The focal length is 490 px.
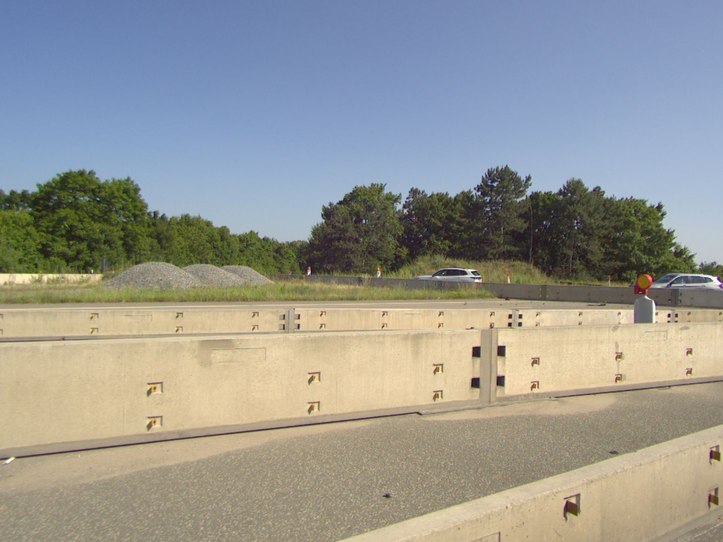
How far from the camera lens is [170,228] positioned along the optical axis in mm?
68150

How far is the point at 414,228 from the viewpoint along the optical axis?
6108 cm

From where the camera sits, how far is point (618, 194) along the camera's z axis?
60.0m

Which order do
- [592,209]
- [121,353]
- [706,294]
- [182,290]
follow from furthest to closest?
[592,209] → [706,294] → [182,290] → [121,353]

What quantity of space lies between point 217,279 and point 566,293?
18703mm

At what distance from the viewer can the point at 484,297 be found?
24.3m

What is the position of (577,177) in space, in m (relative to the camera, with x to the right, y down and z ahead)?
(21.36, -8.97, 50.82)

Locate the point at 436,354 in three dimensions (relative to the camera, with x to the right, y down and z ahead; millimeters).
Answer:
(831, 899, 5584)

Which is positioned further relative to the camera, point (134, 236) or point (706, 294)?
point (134, 236)

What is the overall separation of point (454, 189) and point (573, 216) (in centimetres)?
1378

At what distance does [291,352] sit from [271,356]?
0.67 feet

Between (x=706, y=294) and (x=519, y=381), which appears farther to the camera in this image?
(x=706, y=294)

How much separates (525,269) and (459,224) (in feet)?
64.0

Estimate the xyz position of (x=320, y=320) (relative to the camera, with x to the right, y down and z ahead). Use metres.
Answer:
(-0.90, 1.02, 10.57)

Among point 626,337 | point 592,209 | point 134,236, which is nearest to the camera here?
point 626,337

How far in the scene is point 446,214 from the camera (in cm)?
6060

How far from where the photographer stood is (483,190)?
177 ft

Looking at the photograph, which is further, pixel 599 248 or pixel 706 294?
pixel 599 248

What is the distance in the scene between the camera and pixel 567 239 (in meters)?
49.8

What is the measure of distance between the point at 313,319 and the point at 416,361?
5334mm

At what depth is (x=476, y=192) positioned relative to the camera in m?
56.2

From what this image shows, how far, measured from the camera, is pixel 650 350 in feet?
24.0

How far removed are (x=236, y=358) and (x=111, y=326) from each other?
5536mm
